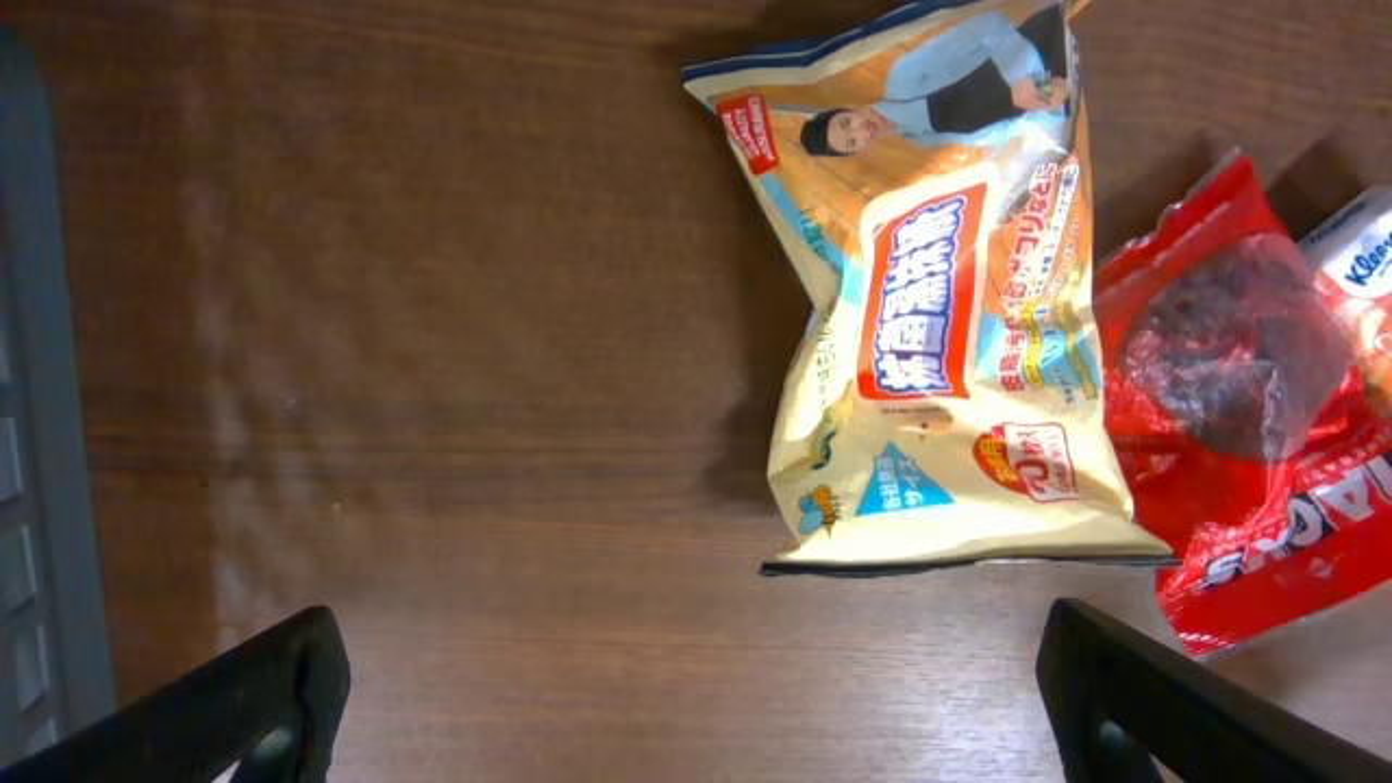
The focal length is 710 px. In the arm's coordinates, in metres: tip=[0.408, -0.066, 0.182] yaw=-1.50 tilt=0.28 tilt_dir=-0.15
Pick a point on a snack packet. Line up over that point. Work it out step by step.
Snack packet: at (905, 127)
Going straight down, the gripper lands at: (668, 388)
Error right in the image ≈ 0.075 m
Error up in the image ≈ 0.093 m
Image right, in the arm's axes = (cos(yaw), sin(yaw)) = (cos(-1.50), sin(-1.50)) = (0.071, -0.997)
Image up, in the arm's axes = (-sin(yaw), cos(yaw)) = (0.997, 0.071)
Move = error right × image right + error up × image up = 0.075 × (0.071, -0.997) + 0.093 × (0.997, 0.071) = (0.098, -0.068) m
Target = tip + move = (0.408, -0.066) + (0.098, -0.068) = (0.506, -0.134) m
Length of the move = √(0.098² + (-0.068)²) = 0.119 m
Lined up before the move (within 0.02 m)? 0.119 ≥ 0.02, so no
